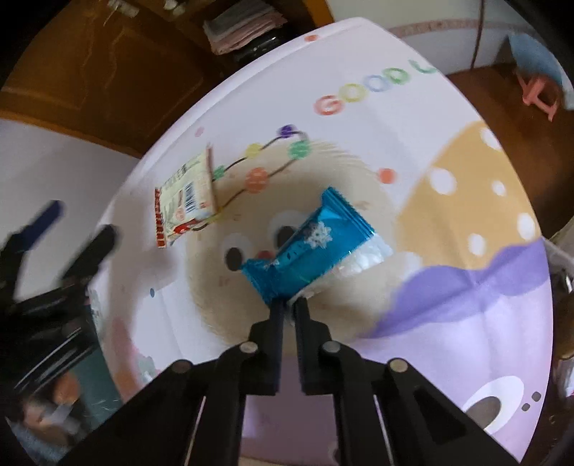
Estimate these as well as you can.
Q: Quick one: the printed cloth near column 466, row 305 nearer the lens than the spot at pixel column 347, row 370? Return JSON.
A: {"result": false}
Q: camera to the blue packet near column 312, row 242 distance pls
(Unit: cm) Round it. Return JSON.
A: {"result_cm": 11}
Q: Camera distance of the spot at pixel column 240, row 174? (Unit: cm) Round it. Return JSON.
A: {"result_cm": 16}
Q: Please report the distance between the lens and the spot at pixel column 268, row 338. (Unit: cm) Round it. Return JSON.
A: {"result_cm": 9}
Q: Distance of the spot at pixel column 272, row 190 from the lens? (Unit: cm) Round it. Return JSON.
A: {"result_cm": 15}
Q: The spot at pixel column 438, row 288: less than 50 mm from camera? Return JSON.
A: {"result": false}
